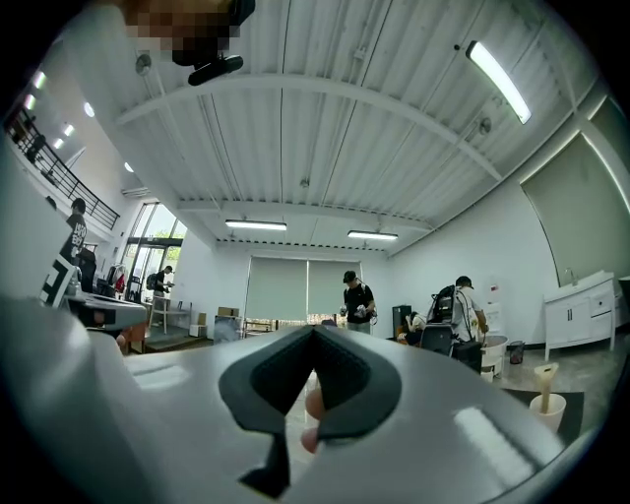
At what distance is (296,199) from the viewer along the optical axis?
2.359m

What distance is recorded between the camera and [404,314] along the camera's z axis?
132.39 inches

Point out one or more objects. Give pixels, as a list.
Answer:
- toothbrush [543,379]

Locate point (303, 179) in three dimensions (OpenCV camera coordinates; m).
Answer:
(-0.163, -1.048, 1.973)

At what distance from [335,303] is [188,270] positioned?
4.235 metres

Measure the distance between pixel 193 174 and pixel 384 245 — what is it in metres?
4.667

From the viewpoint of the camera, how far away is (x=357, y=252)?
448.5cm

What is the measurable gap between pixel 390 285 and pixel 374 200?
117.17 inches

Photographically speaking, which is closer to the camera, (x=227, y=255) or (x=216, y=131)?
(x=216, y=131)

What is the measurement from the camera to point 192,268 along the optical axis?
11.241ft

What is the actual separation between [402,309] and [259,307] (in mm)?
3755

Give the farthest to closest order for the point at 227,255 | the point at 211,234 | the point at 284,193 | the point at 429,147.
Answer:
the point at 227,255 > the point at 211,234 > the point at 284,193 > the point at 429,147

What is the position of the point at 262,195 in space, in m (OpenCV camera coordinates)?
(-0.857, -0.945, 2.246)

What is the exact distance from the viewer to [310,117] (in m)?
1.172

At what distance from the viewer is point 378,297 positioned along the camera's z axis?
161.24 inches

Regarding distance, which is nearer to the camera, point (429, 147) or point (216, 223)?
point (429, 147)

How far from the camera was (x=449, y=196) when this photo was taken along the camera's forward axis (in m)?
2.047

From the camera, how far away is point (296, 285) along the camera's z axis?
404.9 centimetres
